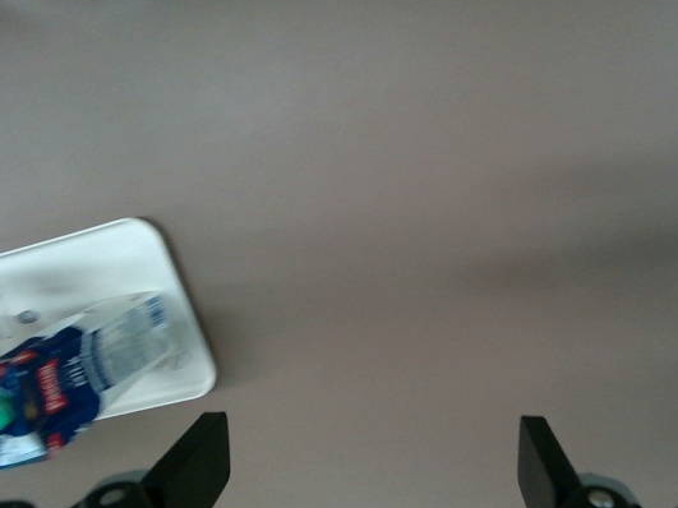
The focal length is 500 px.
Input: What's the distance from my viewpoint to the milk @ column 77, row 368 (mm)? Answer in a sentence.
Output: The milk @ column 77, row 368 has a depth from the camera of 419 millimeters.
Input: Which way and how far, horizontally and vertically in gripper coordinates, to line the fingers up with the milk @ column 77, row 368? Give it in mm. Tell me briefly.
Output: The gripper should go 273 millimeters left and 72 millimeters down.
